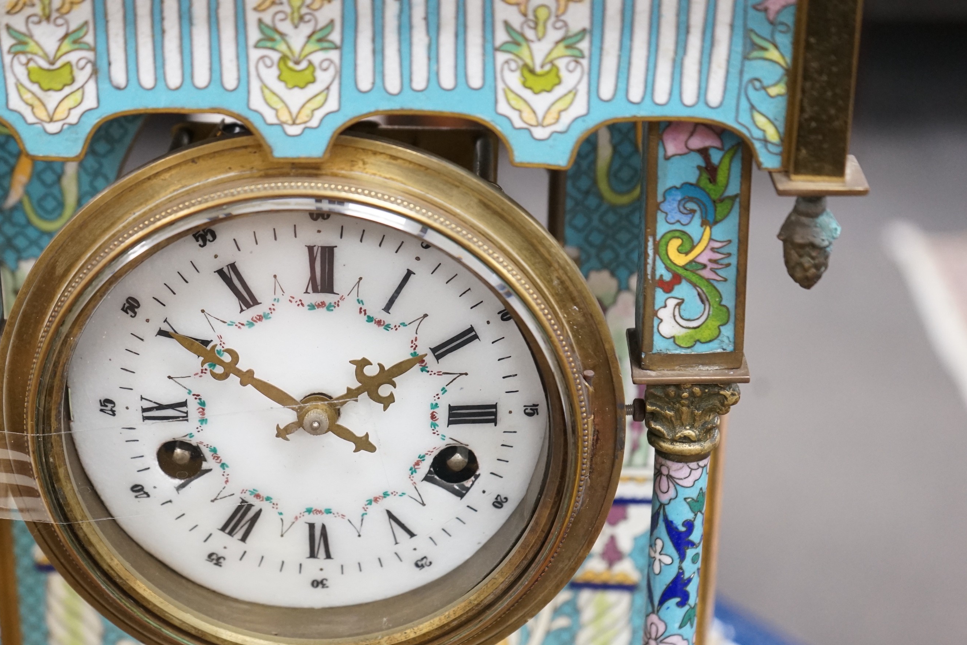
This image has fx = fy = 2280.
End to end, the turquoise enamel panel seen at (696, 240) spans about 4.3 centimeters.
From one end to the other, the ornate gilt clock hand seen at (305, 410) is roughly 4.6 centimeters.
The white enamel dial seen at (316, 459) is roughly 9.2 centimeters across.
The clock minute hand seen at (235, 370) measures 0.6 centimeters across.
